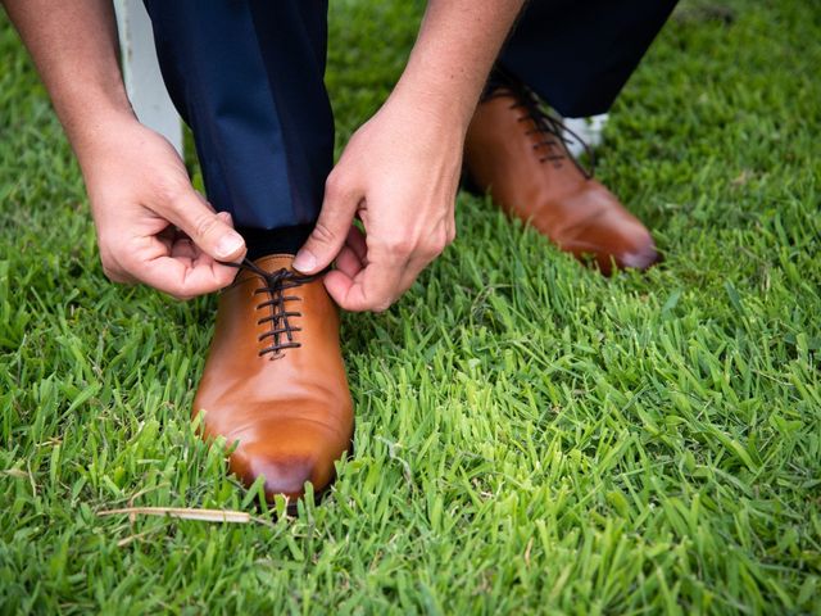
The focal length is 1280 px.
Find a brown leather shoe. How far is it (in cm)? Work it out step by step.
Pixel: (276, 380)
Edges: (266, 257), (294, 503)
Size in pixels = sqrt((294 - 266)^2 + (503 - 257)^2) = 248 px
Physical size ≈ 16.5 cm
Distance = focal length * physical size / size in pixels = 1280 * 16.5 / 248 = 85.2 cm
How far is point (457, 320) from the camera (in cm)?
97.2
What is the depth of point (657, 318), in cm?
93.7
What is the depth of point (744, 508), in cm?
76.5
